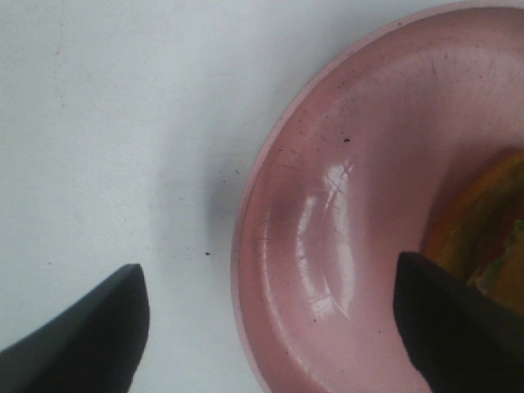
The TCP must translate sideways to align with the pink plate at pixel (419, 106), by 7 cm right.
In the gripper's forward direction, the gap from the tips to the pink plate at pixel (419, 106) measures 8 cm.
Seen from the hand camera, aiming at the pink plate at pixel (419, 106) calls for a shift up.
